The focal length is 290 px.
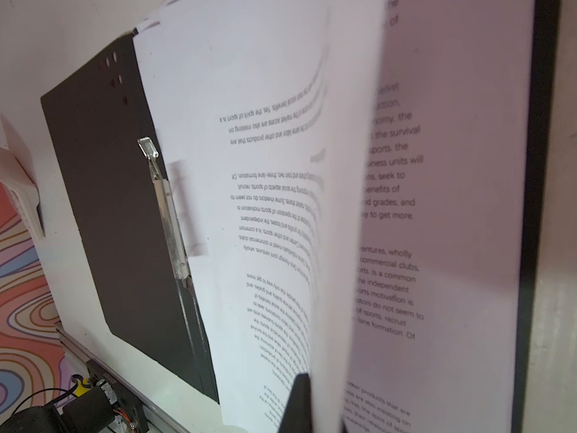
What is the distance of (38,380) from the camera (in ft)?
2.24

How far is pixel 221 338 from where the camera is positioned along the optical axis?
0.810ft

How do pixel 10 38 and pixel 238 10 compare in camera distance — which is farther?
pixel 10 38

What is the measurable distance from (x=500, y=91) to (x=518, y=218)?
4.2 cm

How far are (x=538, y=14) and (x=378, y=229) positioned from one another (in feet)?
0.29

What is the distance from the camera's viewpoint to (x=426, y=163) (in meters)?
0.11

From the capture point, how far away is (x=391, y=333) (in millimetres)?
142

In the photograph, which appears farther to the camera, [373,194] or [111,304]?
[111,304]

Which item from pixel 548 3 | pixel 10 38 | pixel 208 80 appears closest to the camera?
pixel 548 3

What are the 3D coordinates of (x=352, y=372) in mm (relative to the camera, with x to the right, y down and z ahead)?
(39, 87, 166)

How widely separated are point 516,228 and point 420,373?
0.265 ft

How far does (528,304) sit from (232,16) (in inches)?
7.27

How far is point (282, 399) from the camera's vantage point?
0.21 meters

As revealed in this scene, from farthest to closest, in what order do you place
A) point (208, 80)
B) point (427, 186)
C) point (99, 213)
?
point (99, 213)
point (208, 80)
point (427, 186)

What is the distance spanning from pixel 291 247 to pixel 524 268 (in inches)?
4.29

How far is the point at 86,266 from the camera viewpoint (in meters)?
0.44

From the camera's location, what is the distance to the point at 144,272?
1.026 ft

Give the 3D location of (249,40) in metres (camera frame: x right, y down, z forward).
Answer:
(-0.019, -0.084, 0.151)

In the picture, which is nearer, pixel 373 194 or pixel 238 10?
pixel 373 194

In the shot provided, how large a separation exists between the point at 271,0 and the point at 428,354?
17.5 centimetres

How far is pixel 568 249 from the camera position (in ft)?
0.30

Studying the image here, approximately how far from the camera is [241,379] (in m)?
0.24

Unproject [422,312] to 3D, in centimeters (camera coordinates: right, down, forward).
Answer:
(6.3, 4.2, 12.9)
